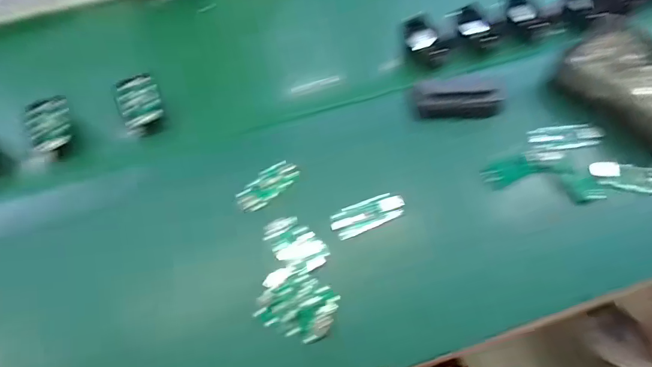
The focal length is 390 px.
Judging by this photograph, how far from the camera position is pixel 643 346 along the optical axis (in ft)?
2.44

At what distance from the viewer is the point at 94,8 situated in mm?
637

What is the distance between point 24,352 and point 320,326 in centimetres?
60.7

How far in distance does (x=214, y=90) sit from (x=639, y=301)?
891mm

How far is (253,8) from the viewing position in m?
0.72

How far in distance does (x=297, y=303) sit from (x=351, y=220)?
0.10 m

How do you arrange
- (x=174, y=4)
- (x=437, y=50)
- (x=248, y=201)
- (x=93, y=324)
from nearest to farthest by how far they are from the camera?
(x=248, y=201), (x=437, y=50), (x=174, y=4), (x=93, y=324)

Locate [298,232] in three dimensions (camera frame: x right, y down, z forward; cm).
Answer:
(-2.8, 4.9, 38.9)

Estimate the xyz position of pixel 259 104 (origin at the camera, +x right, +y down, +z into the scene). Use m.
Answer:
(-0.134, -0.157, 0.779)

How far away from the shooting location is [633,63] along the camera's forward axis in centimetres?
47.5

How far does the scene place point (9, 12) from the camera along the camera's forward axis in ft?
2.16

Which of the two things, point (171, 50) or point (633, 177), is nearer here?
point (633, 177)

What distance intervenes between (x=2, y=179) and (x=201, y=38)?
0.38 meters

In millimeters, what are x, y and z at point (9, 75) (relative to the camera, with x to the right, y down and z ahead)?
(-541, -185, 667)

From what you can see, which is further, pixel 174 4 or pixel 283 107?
pixel 283 107

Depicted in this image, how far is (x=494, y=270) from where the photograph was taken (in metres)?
0.80

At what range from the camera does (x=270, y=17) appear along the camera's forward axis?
739 mm

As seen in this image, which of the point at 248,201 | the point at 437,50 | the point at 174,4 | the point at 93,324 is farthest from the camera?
the point at 93,324

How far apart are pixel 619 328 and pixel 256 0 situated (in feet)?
3.13

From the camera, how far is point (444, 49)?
52.4cm

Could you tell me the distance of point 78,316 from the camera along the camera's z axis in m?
0.74

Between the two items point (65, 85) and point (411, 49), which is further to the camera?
point (65, 85)

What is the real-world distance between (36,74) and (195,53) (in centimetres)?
26.6
